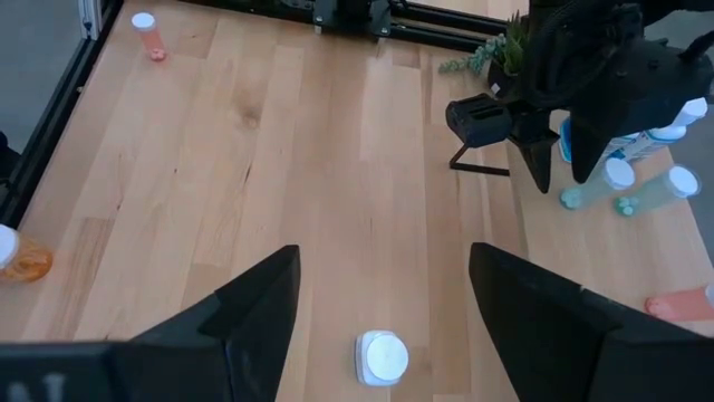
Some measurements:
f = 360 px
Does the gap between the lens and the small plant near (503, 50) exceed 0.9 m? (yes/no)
no
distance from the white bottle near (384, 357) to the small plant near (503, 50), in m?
roughly 0.464 m
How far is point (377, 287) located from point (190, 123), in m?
roughly 0.331 m
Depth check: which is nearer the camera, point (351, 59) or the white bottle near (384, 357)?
the white bottle near (384, 357)
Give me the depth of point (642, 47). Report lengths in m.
roughly 0.218 m
